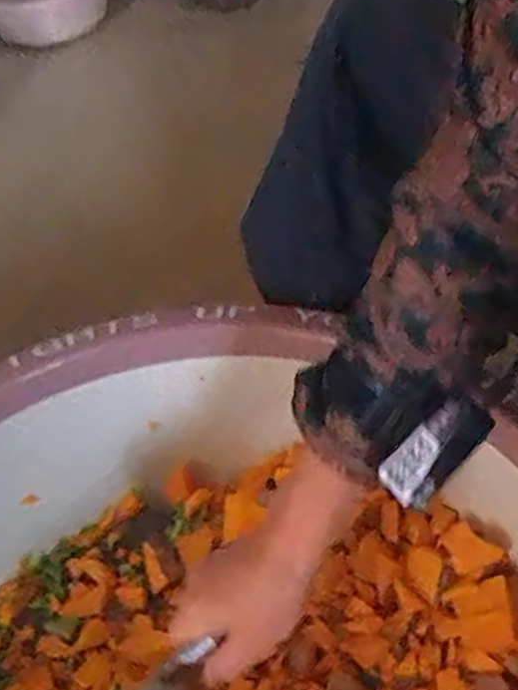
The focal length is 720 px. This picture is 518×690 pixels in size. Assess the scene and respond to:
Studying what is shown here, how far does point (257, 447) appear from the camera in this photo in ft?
2.116

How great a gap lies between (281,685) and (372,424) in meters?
0.235

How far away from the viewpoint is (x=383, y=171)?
55.5 centimetres

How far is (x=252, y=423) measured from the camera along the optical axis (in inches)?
24.88

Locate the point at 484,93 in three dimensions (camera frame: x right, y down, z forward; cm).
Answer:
(9.9, -11.0, 31.5)

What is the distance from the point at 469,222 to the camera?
361 mm

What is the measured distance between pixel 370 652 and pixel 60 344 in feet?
1.127

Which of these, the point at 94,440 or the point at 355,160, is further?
the point at 94,440

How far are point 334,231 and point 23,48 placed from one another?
106.1 centimetres

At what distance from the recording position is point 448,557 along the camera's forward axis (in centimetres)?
53.4

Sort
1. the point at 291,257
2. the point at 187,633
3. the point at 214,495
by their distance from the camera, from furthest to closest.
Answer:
the point at 214,495 > the point at 291,257 > the point at 187,633

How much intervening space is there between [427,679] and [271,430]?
0.243 m

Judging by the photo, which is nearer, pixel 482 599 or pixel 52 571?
pixel 482 599

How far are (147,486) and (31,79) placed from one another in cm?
97.9

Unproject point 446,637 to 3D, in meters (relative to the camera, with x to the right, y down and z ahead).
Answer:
(0.137, 0.214, 0.502)

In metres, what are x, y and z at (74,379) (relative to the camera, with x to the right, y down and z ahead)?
(-0.146, 0.029, 0.589)

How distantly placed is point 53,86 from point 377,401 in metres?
1.171

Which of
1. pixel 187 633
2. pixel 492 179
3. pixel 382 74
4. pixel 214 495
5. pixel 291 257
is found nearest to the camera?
pixel 492 179

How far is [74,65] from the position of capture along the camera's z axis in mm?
1407

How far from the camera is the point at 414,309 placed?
1.299 ft

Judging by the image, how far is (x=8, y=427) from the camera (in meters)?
0.590

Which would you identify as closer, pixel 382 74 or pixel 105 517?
pixel 382 74

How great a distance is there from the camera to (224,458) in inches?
25.60
